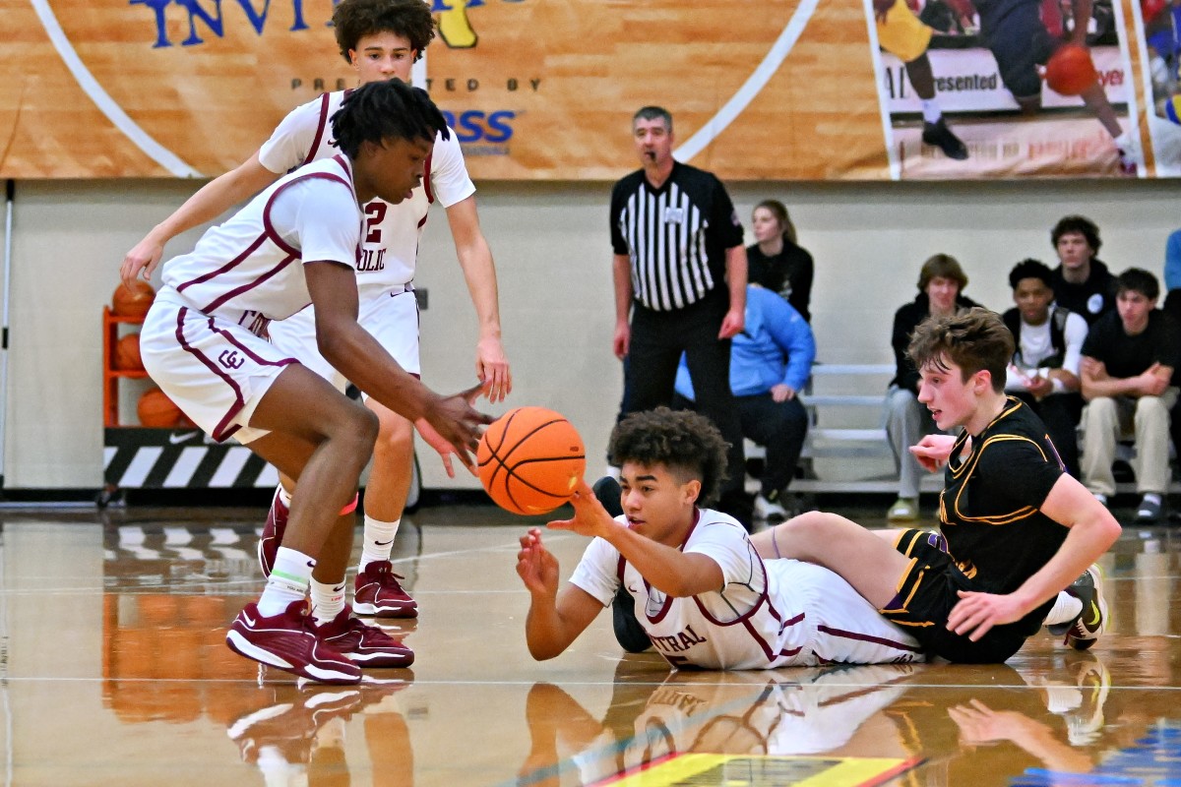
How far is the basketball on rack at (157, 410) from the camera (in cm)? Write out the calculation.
Edges: (136, 413), (183, 413)
Real span ~ 31.6 cm
Span in the image = 183 - 136 = 47 px
Focal length ~ 2910 px
Depth = focal length * real span / span in the image = 2910 * 31.6 / 47 = 1956.5 cm
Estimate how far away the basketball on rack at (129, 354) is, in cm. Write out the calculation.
Edges: (129, 332), (129, 371)
Real span ~ 26.6 cm
Span in the image = 371 - 332 = 39 px
Depth = focal length * real span / span in the image = 2910 * 26.6 / 39 = 1984.8 cm
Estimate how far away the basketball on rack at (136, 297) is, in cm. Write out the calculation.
Edges: (112, 297), (154, 297)
Real span ~ 29.2 cm
Span in the image = 154 - 112 = 42 px
Depth = focal length * real span / span in the image = 2910 * 29.2 / 42 = 2023.1 cm
